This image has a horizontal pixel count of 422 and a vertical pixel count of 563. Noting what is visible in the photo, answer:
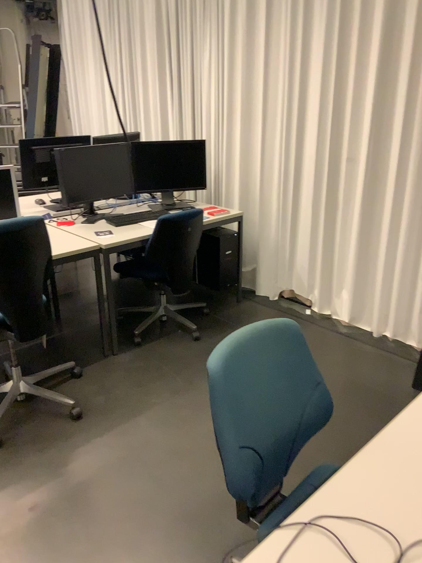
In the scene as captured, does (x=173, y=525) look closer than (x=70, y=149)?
Yes

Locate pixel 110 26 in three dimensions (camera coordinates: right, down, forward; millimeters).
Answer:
(-936, -2325, 4391)

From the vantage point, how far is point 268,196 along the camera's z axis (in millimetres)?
3553

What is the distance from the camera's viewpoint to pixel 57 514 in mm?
1806

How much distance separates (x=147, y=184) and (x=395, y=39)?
6.03 feet

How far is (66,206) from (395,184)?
2216mm

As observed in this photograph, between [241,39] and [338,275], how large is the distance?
1799mm

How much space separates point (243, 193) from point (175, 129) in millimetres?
902

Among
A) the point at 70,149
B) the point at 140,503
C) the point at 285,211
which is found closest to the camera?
the point at 140,503

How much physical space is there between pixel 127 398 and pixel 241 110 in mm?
2251

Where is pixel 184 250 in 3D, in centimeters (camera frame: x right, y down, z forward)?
(-16, -16, 298)

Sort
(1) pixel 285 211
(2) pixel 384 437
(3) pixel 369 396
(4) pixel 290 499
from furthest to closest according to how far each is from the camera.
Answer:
1. (1) pixel 285 211
2. (3) pixel 369 396
3. (4) pixel 290 499
4. (2) pixel 384 437

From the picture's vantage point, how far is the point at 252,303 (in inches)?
146

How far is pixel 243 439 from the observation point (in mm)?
1078

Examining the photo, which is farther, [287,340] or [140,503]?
[140,503]

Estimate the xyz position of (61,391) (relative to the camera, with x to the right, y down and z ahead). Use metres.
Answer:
(-0.81, 0.63, 2.57)

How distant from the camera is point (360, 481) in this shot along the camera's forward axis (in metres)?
1.00

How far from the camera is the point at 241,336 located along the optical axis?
115cm

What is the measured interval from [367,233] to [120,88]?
283cm

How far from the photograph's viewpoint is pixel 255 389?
45.7 inches

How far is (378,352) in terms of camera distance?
2.95 metres

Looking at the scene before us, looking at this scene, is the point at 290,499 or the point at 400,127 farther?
the point at 400,127

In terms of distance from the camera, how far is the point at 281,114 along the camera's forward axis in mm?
3258
